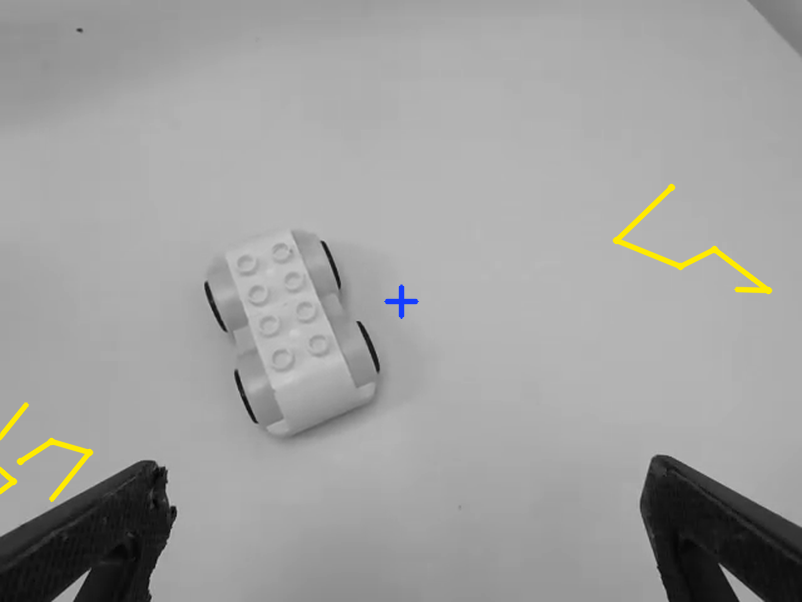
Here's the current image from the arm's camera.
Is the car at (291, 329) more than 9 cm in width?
no
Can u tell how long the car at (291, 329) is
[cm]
~8.8 cm
